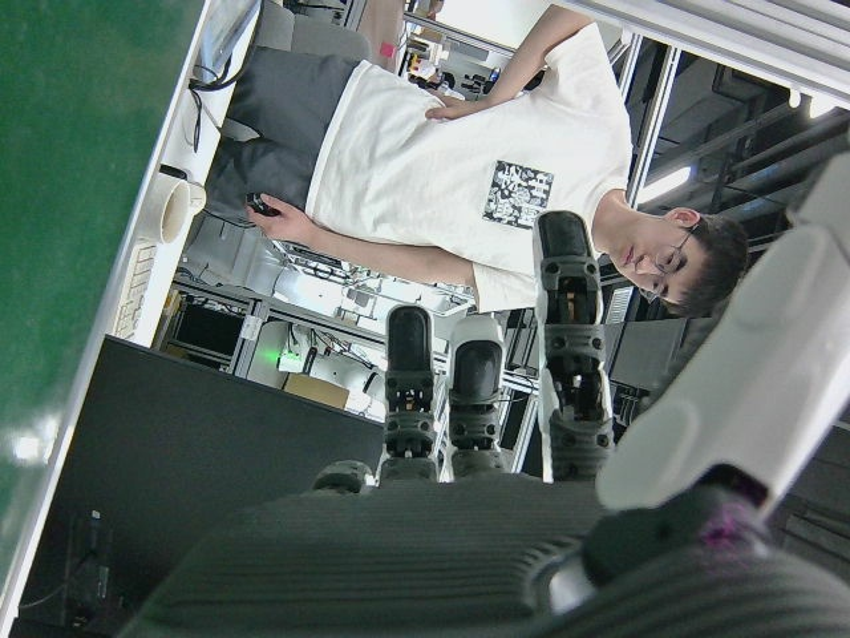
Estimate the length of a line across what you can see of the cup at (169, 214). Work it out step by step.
True span ≈ 8.6 cm
Opposite edges: (159, 242), (182, 180)
Span in the image = √((182 − 159)² + (242 − 180)²) = 66 px
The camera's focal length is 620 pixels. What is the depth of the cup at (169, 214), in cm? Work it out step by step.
Distance = focal length × true span / span in the image = 620 × 8.6 / 66 = 80.8 cm
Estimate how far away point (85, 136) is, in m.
0.17
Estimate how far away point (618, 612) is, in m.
0.06
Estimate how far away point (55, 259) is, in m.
0.17
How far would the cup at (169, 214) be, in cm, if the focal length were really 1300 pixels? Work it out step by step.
Distance = focal length × true span / span in the image = 1300 × 8.6 / 66 = 169.4 cm
